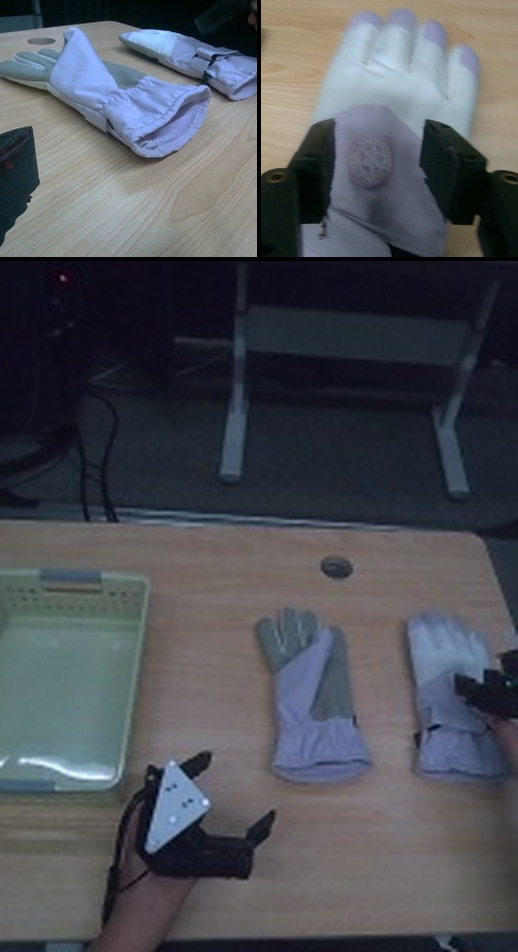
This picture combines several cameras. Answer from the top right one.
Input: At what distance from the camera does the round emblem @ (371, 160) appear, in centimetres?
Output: Estimated at 11.5 centimetres.
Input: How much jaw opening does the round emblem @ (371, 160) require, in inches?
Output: About 0.8 inches.
